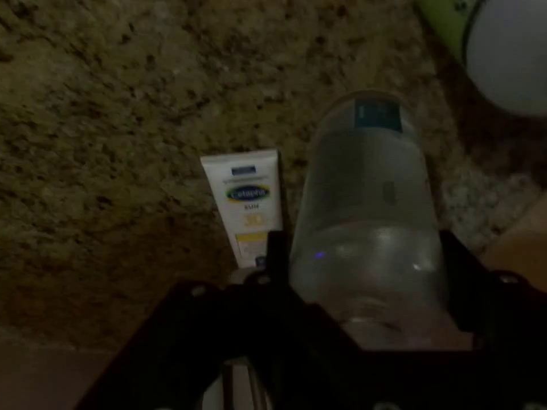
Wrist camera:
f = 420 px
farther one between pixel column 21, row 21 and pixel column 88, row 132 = pixel column 88, row 132
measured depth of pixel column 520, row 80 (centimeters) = 15.1
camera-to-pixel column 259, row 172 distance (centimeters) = 33.0
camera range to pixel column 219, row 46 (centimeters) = 26.4
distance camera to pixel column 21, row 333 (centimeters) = 52.6
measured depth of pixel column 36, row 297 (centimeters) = 46.8
